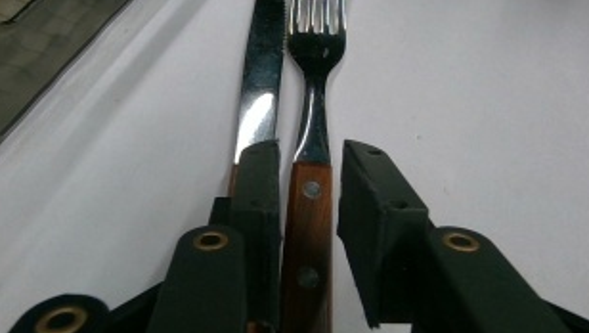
Kindly provide the distance between the fork at (x=312, y=54) and the knife at (x=259, y=81). Give it in millimetres.
26 millimeters
Taking depth into account, what's the distance between the spot at (x=477, y=83) and the spot at (x=44, y=46), in millimetres?
161 millimeters
how far away is the knife at (x=259, y=81) from the camera in this shot
Give it in millimetres.
152 millimeters
How far does the camera sit from the fork at (x=312, y=54), in millimetres?
162 millimeters
whats closer to the camera the spot at (x=44, y=46) or the spot at (x=396, y=310)
The spot at (x=396, y=310)
What's the camera's distance to the spot at (x=69, y=251), in millimetres?
124 millimeters
